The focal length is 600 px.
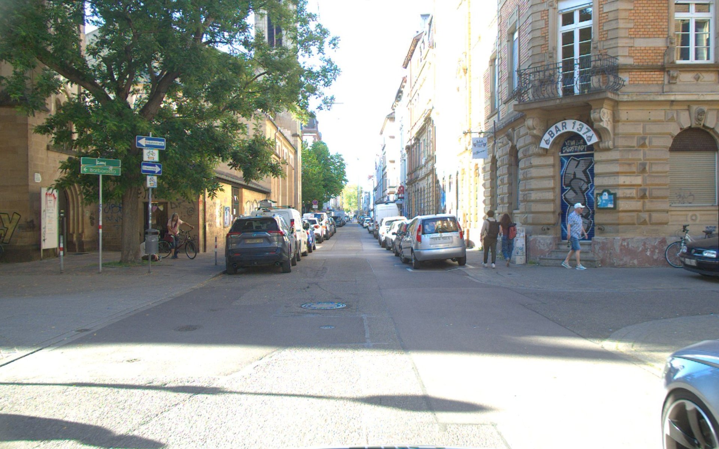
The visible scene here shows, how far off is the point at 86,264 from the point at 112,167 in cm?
404

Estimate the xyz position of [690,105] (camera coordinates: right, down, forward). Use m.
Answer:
(9.09, -3.07, 16.90)

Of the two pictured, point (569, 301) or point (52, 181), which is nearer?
point (569, 301)

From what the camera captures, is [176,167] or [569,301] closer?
[569,301]

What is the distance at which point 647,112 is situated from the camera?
16.9 metres

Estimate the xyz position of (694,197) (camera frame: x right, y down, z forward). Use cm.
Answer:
(940, -64, 1730)

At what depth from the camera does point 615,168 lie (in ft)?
55.7

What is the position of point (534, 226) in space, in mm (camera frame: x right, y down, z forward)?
(5235, 153, 18766)

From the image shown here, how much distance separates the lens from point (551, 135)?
17.9 m

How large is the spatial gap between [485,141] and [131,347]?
57.2ft

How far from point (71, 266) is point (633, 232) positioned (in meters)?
16.6

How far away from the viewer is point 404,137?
66.1 metres

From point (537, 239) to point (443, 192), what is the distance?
2051cm

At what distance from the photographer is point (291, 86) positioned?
69.9ft

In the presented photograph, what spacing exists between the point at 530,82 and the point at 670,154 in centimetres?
457

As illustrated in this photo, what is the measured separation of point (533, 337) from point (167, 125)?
1358 cm

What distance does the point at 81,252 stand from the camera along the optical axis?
2451 cm

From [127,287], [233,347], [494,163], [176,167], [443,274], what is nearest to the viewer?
[233,347]

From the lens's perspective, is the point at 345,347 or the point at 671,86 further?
the point at 671,86

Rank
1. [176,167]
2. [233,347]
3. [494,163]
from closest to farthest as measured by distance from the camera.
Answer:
[233,347] → [176,167] → [494,163]

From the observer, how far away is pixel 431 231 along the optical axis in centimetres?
1891

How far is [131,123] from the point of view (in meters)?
15.5

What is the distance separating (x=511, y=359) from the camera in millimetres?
6535
